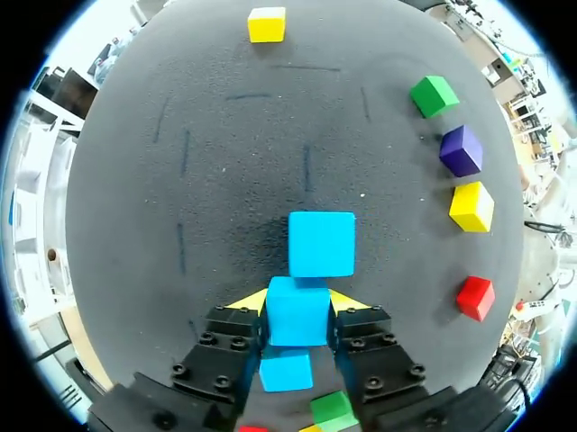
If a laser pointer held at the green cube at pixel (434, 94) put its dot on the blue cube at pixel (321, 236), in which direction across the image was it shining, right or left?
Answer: left
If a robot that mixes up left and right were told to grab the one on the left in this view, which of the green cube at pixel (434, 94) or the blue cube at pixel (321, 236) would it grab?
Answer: the green cube
